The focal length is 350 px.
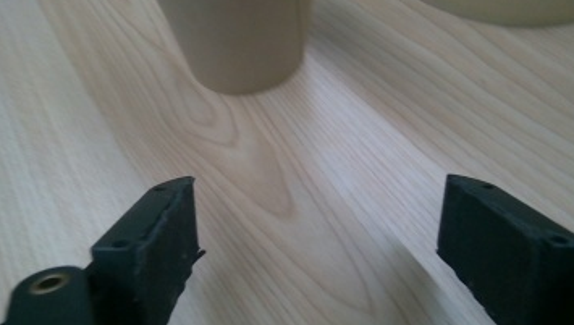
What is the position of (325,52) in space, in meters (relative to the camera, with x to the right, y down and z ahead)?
(0.018, -0.050, 0.161)

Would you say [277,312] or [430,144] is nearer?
[277,312]

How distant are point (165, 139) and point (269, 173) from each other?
0.143 feet

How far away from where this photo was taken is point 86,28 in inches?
6.83

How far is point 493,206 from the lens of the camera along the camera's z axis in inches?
2.84

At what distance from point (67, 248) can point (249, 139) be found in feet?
0.237

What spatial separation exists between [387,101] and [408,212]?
5.0 centimetres

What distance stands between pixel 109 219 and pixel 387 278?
0.094m

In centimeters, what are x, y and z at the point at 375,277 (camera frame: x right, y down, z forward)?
(2.8, 3.6, 10.8)

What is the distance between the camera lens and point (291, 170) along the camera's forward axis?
129 mm

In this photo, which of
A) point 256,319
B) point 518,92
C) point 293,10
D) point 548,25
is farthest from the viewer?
point 548,25

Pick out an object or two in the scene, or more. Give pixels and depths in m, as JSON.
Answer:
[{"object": "paper cup", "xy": [240, 29], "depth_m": 0.120}]

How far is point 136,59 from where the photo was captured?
161mm

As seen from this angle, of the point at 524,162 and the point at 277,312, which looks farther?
the point at 524,162

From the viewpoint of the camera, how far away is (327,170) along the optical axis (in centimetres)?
12.9

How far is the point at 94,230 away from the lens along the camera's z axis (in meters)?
0.118

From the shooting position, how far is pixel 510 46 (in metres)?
0.162

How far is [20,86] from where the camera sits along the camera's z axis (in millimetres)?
154
